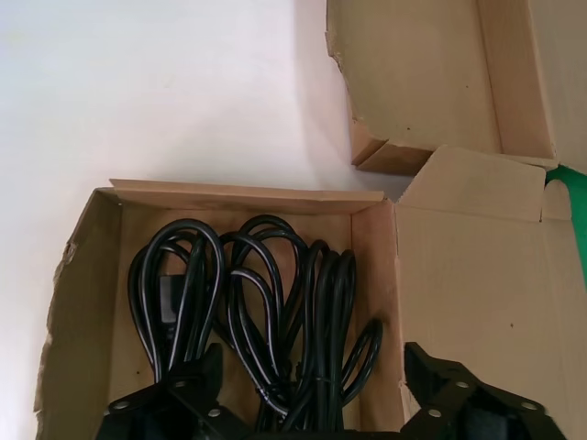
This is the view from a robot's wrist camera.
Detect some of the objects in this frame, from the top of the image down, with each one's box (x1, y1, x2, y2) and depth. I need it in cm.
brown cardboard box: [327, 0, 587, 174], 36.1 cm
brown cardboard box: [37, 148, 587, 440], 28.0 cm
black coiled cable: [128, 215, 382, 431], 25.7 cm

